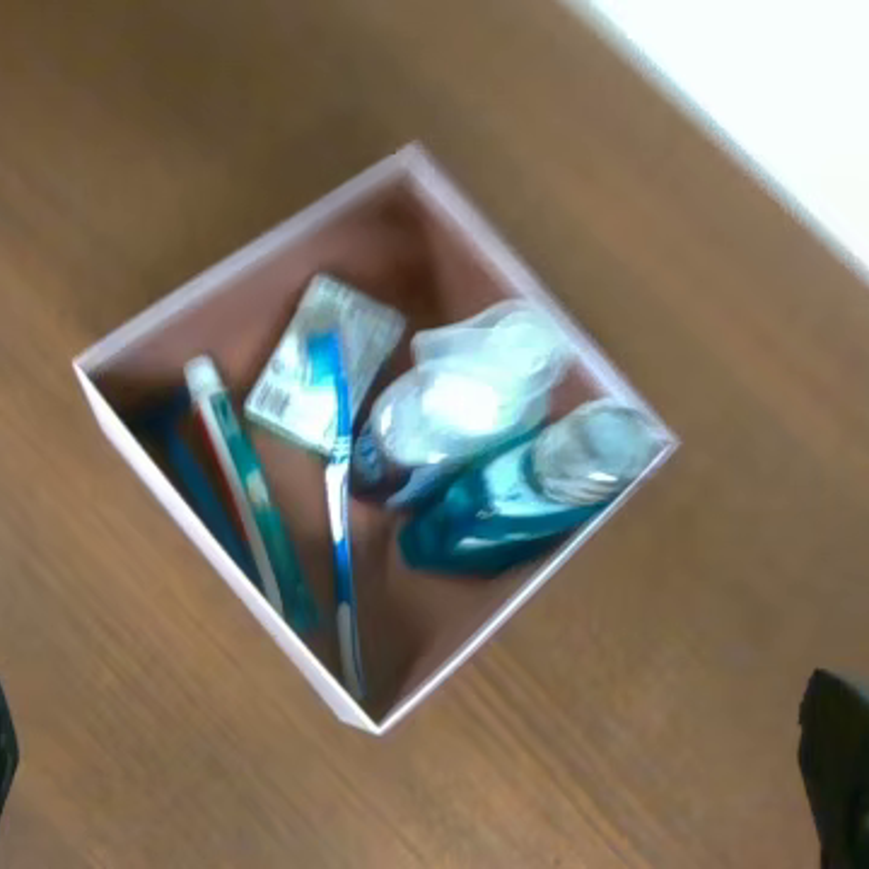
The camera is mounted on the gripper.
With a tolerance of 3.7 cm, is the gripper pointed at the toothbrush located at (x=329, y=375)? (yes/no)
No.

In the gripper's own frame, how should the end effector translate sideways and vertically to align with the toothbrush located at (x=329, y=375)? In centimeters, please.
left: 3.2 / down: 6.7

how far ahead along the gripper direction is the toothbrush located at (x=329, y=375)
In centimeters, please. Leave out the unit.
29.8

